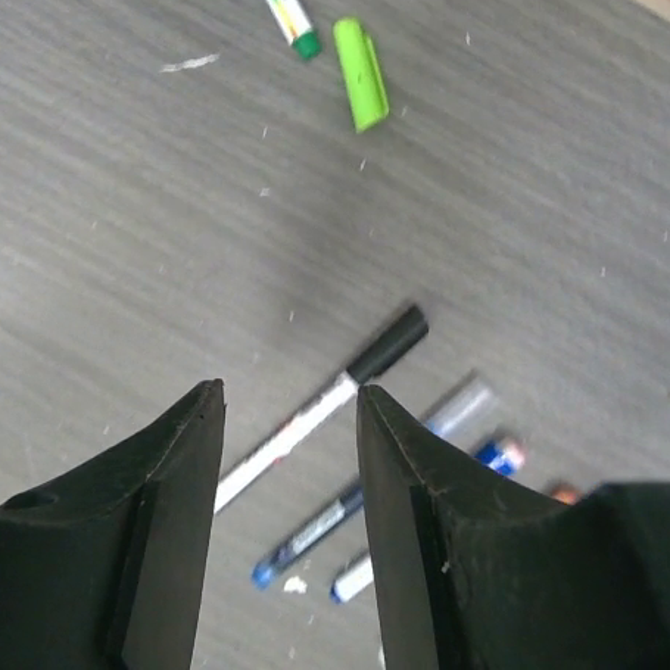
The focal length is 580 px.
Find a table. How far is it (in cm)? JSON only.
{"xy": [12, 183], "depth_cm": 25.6}
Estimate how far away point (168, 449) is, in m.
0.095
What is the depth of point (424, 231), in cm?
24.2
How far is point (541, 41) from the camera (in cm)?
22.4
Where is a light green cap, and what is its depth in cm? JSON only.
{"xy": [361, 74], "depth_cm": 22.4}
